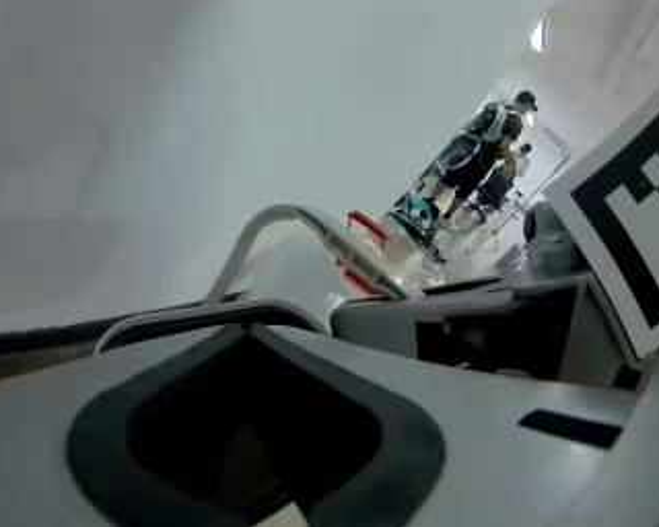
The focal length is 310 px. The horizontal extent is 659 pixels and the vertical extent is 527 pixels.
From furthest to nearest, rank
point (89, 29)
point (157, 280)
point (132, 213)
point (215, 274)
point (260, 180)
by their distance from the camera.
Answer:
point (215, 274) → point (157, 280) → point (260, 180) → point (132, 213) → point (89, 29)

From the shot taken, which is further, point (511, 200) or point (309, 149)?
point (511, 200)

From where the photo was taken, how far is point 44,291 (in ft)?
1.246

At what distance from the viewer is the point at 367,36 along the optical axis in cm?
36.7

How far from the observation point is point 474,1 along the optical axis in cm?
45.5

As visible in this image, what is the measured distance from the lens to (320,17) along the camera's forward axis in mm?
292

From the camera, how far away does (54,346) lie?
51.6cm

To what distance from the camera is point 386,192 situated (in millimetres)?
967

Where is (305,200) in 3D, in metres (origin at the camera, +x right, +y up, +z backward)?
(-0.048, 0.134, -0.669)

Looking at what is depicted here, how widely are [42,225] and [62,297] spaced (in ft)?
0.679

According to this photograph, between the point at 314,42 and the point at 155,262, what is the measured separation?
450 millimetres

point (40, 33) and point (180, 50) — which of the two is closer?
point (40, 33)

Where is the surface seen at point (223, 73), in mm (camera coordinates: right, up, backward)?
(-107, 203, -277)

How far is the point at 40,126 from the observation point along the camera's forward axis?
185mm

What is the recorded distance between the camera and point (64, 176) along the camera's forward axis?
0.815ft

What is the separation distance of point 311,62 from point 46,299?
1.873 feet

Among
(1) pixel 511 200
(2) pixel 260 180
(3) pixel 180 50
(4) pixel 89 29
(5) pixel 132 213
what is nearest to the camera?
(4) pixel 89 29

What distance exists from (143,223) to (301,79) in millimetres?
312

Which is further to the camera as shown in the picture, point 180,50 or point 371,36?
point 371,36

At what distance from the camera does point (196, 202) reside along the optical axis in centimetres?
44.3

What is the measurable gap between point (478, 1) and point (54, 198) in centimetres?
78.4

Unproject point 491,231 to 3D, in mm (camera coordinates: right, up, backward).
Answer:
(2215, 349, -4287)

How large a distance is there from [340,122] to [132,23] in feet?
1.263
